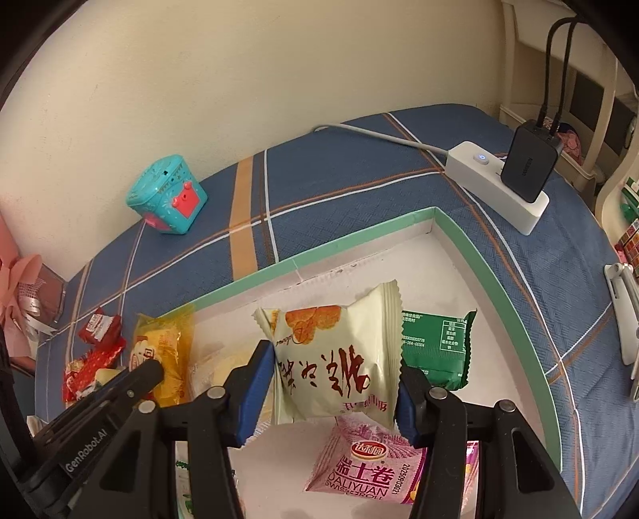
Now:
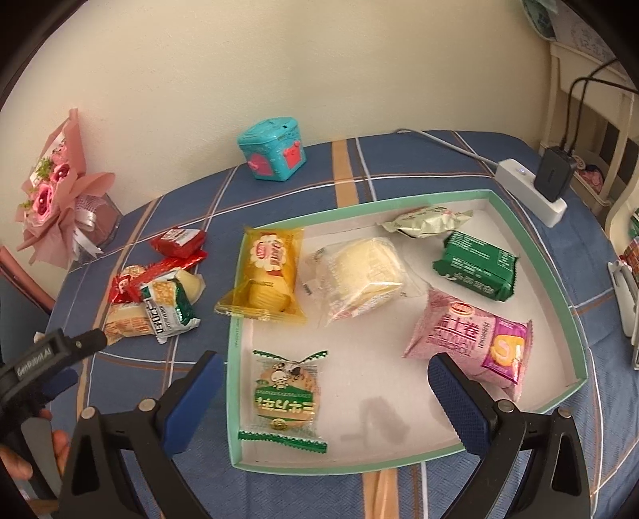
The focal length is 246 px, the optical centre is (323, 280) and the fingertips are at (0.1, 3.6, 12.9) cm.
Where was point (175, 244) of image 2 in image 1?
[94, 339]
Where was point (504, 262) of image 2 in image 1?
[450, 342]
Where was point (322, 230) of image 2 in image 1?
[214, 311]
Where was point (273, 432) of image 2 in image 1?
out of view
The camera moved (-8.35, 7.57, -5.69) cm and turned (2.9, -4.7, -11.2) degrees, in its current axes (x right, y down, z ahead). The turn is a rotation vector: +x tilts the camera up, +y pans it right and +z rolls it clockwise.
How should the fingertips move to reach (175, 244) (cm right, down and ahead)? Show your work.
In image 1: (94, 339)
Lens distortion: too large to triangulate
Depth ~ 27.4 cm
Right of the camera ~ -19.2 cm
Down from the camera ~ -4.8 cm
Offset = (right, down, depth) - fingertips = (-19.2, -4.8, 27.4) - (0.1, 3.6, 12.9) = (-19.3, -8.4, 14.5) cm
Would the fingertips close on that exact spot? no
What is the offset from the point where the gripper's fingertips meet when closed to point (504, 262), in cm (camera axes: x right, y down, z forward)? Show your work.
In image 1: (450, 342)
Lens distortion: too large to triangulate
Depth ~ 17.6 cm
Right of the camera ~ 16.1 cm
Down from the camera ~ -1.6 cm
Offset = (right, down, depth) - fingertips = (16.1, -1.6, 17.6) - (0.1, 3.6, 12.9) = (16.0, -5.2, 4.7) cm
Would the fingertips close on that exact spot? no
